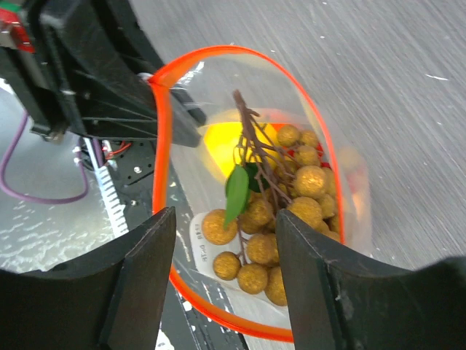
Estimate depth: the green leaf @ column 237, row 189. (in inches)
about 8in
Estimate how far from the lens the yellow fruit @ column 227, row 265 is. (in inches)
about 8in
